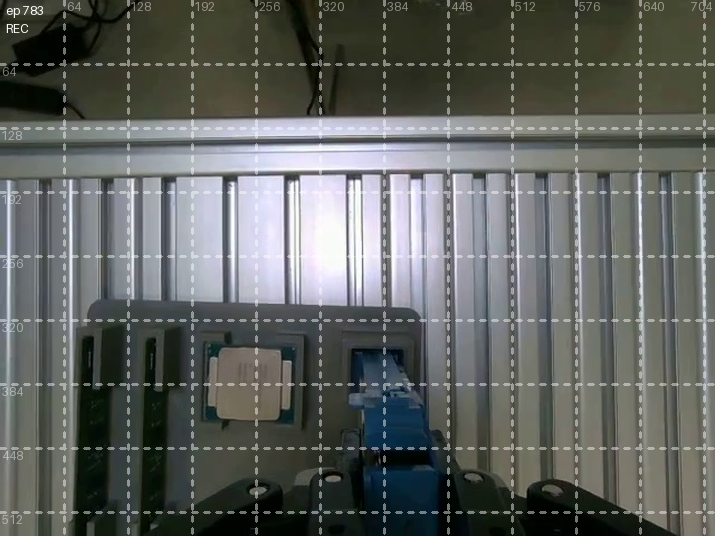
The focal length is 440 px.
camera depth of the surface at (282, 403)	25.7 cm
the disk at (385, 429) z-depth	11.0 cm
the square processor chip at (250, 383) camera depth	25.6 cm
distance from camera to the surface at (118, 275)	27.8 cm
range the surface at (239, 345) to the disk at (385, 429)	16.9 cm
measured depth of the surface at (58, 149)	27.9 cm
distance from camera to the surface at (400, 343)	25.3 cm
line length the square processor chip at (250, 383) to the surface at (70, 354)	12.3 cm
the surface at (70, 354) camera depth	27.7 cm
